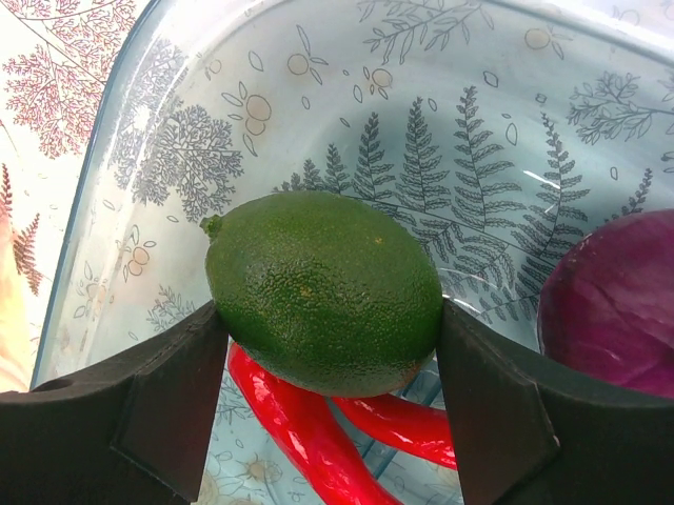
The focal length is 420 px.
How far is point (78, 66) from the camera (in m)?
0.180
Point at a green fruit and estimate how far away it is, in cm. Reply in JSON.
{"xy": [326, 291], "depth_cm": 11.4}
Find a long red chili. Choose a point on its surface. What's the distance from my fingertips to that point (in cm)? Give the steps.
Where the fingertips would meet: pixel (333, 310), depth ≈ 14.9 cm
Long red chili: pixel (296, 416), depth ≈ 17.4 cm
Ahead = object depth − fingertip depth = 17.4 − 14.9 = 2.5 cm
Right of the fingertips ≈ -1.6 cm
Down from the fingertips ≈ 4.8 cm
Straight-line distance = √(ahead² + right² + down²) = √(2.5² + (-1.6)² + 4.8²) = 5.6 cm
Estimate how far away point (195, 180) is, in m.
0.185
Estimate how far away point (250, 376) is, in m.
0.173
